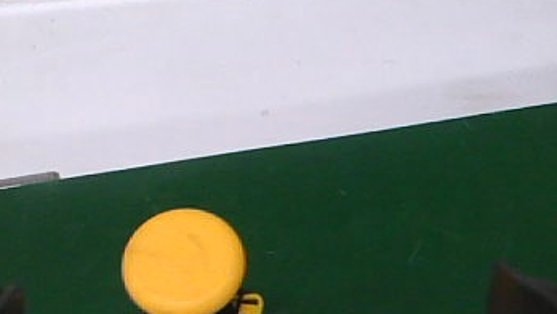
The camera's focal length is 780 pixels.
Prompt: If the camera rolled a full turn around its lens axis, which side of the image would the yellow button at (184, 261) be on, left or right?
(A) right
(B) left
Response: B

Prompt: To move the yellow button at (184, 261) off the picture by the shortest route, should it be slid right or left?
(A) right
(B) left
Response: B

